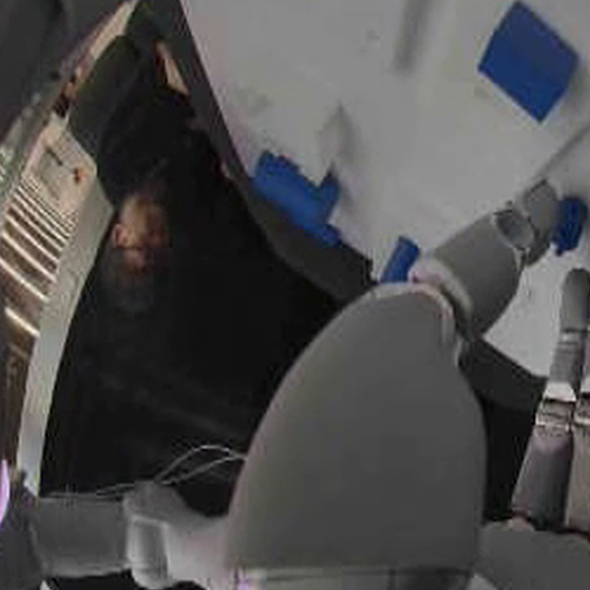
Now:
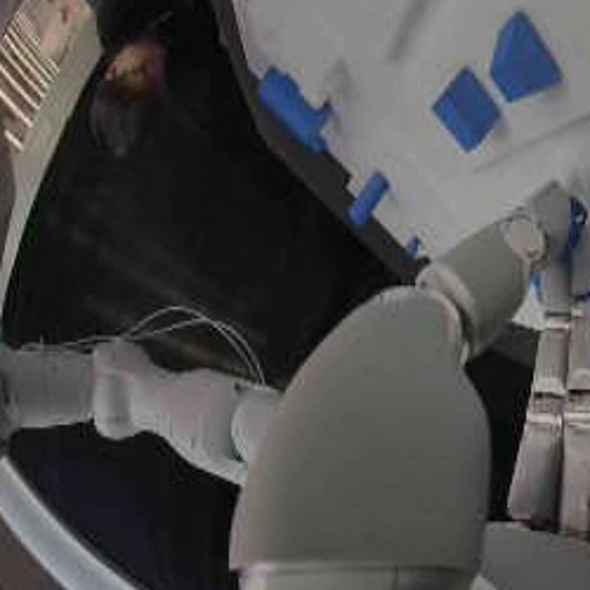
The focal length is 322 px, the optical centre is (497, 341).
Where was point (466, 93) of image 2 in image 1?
[524, 36]
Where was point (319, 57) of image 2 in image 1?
[312, 113]
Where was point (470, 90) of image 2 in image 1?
[529, 31]
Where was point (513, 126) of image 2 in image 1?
out of view
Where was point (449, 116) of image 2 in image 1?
[507, 76]
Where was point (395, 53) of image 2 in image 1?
[404, 52]
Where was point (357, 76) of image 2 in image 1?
[360, 120]
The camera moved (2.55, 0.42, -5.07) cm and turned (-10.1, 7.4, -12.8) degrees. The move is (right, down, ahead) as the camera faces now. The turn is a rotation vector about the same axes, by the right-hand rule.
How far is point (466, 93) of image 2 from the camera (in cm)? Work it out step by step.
Same point in image 1: (524, 36)
Lens distortion: too large to triangulate
Depth ~ 10.8 cm
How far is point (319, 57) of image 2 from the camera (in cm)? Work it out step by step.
Same point in image 1: (312, 113)
Lens distortion: too large to triangulate
Depth ~ 15.7 cm
